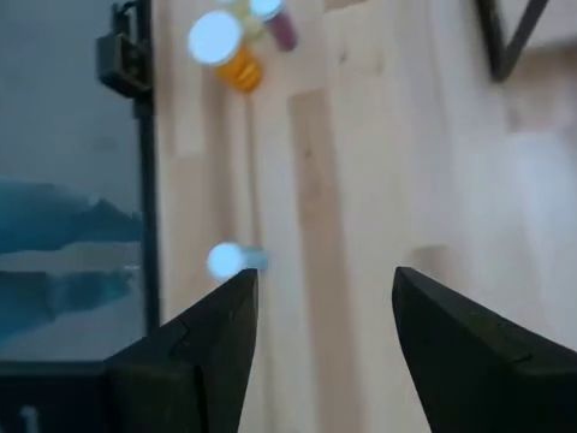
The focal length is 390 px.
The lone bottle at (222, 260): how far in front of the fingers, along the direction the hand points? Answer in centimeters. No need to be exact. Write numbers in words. Sixteen centimetres.
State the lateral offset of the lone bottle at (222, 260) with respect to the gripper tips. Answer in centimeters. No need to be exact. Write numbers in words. Left: six centimetres.
